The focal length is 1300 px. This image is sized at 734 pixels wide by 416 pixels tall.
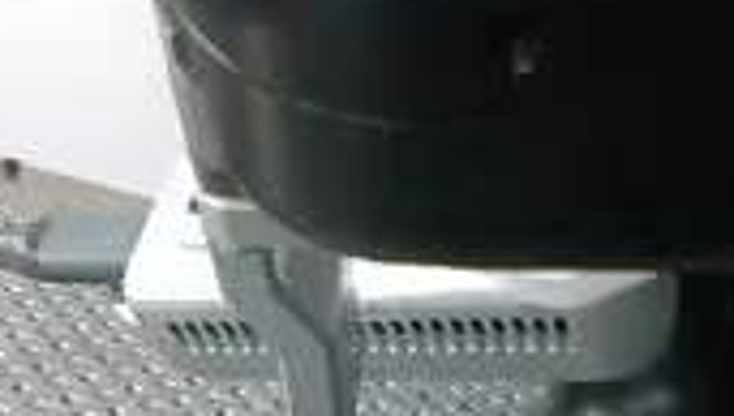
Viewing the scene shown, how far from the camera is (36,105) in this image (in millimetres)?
1294

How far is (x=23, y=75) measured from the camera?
1.29 meters

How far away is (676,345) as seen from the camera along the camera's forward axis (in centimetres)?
25.0

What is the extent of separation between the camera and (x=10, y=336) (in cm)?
58.9

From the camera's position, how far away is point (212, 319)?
186 mm

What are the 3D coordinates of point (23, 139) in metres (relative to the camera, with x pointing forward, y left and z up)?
(1.309, 0.329, 0.064)

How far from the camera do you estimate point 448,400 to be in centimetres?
60.4

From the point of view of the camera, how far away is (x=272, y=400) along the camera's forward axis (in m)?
0.57

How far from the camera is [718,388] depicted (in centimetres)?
24.8

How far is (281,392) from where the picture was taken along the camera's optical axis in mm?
580

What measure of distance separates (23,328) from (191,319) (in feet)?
1.42

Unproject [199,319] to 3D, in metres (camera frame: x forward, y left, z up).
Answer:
(0.187, 0.024, -0.016)

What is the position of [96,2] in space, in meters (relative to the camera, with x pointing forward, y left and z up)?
(1.249, 0.245, 0.186)
